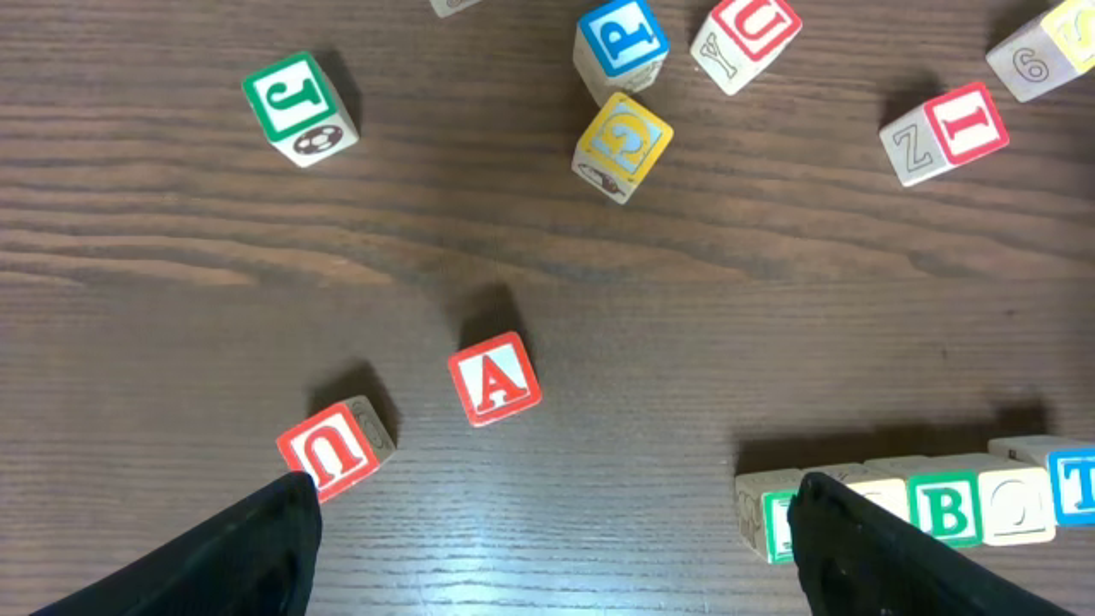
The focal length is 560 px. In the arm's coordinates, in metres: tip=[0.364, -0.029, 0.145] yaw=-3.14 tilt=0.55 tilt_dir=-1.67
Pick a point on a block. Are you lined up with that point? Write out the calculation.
Block: pixel (493, 377)
Going straight down, the gripper lands at: (525, 417)
Error right in the image ≈ -0.013 m
Error up in the image ≈ 0.019 m
Image right, in the arm's axes = (cos(yaw), sin(yaw)) = (cos(-3.14), sin(-3.14)) = (-1.000, -0.002)
Image up, in the arm's axes = (-sin(yaw), cos(yaw)) = (0.002, -1.000)
Move = error right × image right + error up × image up = -0.013 × (-1.000, -0.002) + 0.019 × (0.002, -1.000) = (0.013, -0.019) m
New position = tip + move = (0.364, -0.029) + (0.013, -0.019) = (0.377, -0.048) m
Distance to move = √(0.013² + (-0.019)²) = 0.023 m
Lined up (within 0.02 m)? 0.023 ≥ 0.02, so no
